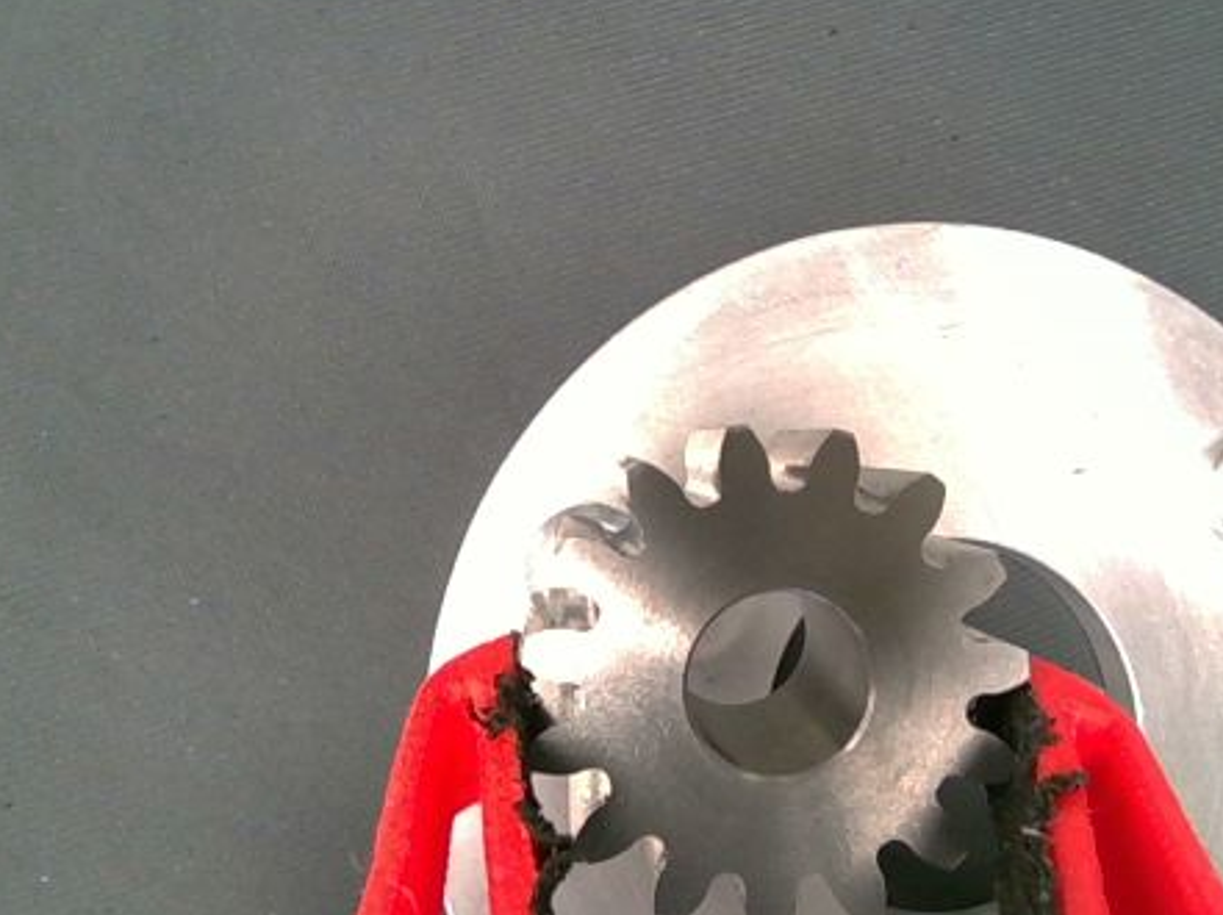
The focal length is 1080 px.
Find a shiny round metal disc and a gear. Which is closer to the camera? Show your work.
Shiny round metal disc: at (1005, 364), depth ≈ 14.2 cm
Gear: at (777, 788), depth ≈ 8.3 cm
Comparison: 8.3 < 14.2
Closer to the camera: gear
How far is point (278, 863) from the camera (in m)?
0.135
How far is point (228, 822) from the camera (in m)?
0.135
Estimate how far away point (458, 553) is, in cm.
13.9
